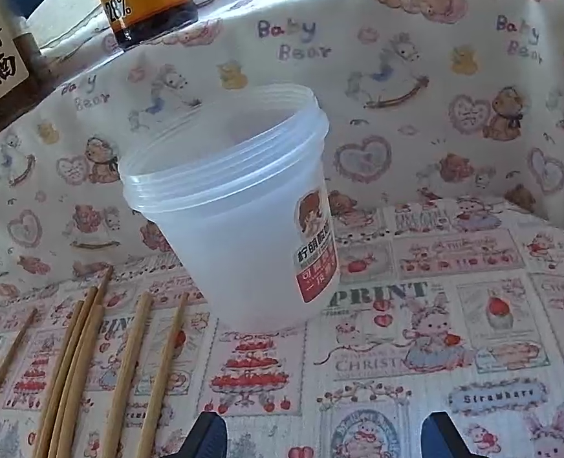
**Say the depth of the spot at pixel [172, 118]. (in mm) A rough figure will do.**
about 232 millimetres

**Which one is closer up, the spot at pixel [140, 35] or the spot at pixel [522, 297]?**
the spot at pixel [522, 297]

**How far does the spot at pixel [338, 155] lie from the point of view of this shot in mm? A rough figure will do.**
about 245 millimetres

**Estimate depth: the spot at pixel [376, 83]. (in mm) A rough figure will do.**
about 213 millimetres

**Please report the distance between the lens and the spot at pixel [255, 86]. (in mm) A rough figure will do.**
about 222 millimetres

**I need to know: is the spot at pixel [433, 436] over 70 millimetres from the camera? Reply YES or NO.**
YES

**Give an estimate of the distance between the spot at pixel [433, 436] and the spot at pixel [522, 297]. (in mm) A rough figure will do.**
about 117 millimetres

